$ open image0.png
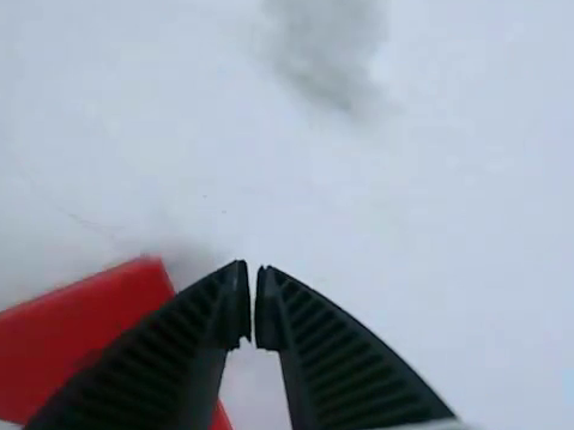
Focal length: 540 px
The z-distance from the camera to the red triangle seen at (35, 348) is 0.147 m.
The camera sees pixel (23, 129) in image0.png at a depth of 0.137 m.
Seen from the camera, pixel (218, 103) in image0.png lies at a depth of 0.145 m.
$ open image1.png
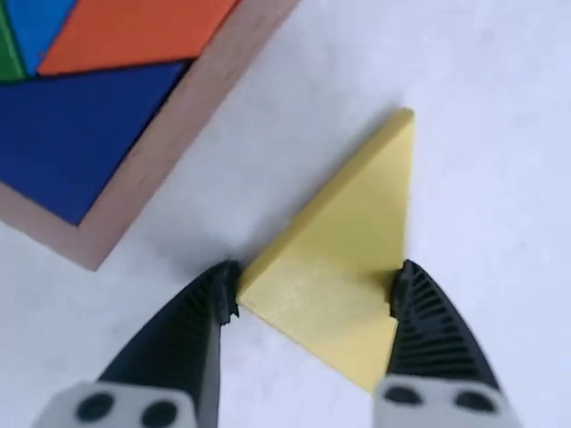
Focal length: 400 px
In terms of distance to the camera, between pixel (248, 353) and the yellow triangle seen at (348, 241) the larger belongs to pixel (248, 353).
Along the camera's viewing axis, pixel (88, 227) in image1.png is 0.108 m out.
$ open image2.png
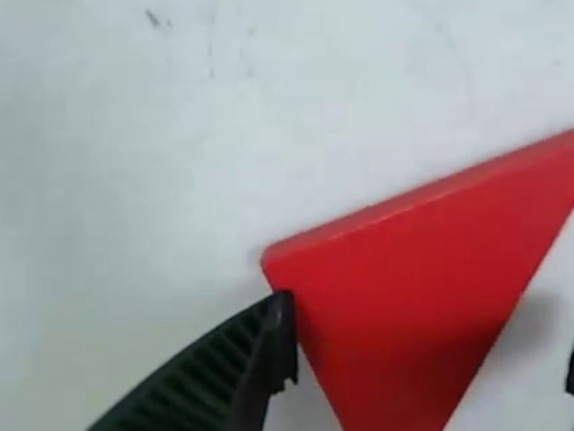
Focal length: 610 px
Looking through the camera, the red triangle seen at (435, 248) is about 0.126 m away.
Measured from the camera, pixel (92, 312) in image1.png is 0.129 m away.
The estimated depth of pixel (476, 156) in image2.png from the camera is 0.126 m.
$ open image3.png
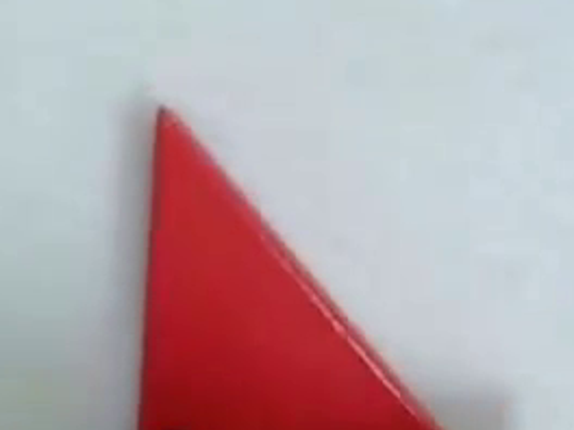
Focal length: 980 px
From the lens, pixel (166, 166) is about 0.105 m away.
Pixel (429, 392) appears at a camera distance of 0.115 m.
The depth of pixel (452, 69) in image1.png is 0.107 m.
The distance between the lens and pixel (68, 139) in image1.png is 0.097 m.
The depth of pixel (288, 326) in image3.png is 0.113 m.
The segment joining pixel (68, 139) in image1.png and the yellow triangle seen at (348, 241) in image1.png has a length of 0.078 m.
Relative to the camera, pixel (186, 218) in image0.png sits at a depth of 0.151 m.
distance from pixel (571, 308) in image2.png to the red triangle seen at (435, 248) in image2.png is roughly 0.036 m
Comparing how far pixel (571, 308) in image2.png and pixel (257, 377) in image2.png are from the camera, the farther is pixel (571, 308) in image2.png.
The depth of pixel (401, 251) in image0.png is 0.166 m.
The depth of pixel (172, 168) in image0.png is 0.146 m.
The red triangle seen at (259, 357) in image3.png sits 0.114 m from the camera.
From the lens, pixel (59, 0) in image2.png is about 0.126 m away.
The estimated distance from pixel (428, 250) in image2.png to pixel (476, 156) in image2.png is 0.022 m.
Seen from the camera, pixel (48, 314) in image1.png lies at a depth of 0.128 m.
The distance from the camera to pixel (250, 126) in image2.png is 0.129 m.
